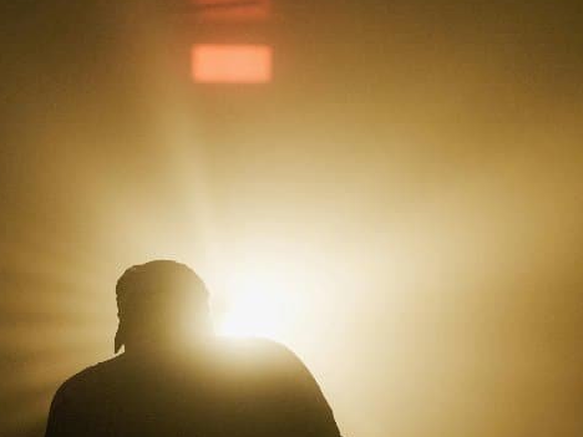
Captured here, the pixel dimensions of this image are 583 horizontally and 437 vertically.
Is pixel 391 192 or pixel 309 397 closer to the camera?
pixel 309 397

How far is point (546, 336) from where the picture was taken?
495 centimetres

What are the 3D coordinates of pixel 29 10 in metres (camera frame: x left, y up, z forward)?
(1.04, 0.82, 4.93)

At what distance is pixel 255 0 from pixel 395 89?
0.66 metres

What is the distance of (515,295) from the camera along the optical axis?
4.99 m

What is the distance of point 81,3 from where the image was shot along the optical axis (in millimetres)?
4937

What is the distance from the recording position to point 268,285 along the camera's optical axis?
16.1 ft

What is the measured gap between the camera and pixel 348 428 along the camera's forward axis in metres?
4.88

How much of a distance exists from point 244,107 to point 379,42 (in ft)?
1.98

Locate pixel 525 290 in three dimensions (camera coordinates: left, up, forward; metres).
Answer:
(-0.93, -0.29, 4.99)

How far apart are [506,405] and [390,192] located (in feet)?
3.16

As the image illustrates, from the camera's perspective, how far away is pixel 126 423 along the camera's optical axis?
6.70 feet

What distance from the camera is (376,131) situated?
5.05 metres

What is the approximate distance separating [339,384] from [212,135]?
1109mm

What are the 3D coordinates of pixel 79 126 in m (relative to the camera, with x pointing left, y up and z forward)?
(0.84, 0.37, 4.92)

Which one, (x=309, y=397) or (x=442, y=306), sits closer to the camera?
(x=309, y=397)

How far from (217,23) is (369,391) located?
159cm

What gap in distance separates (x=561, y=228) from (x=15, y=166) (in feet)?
7.17

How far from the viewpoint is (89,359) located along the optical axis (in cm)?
481

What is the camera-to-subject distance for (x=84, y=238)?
4.87 m
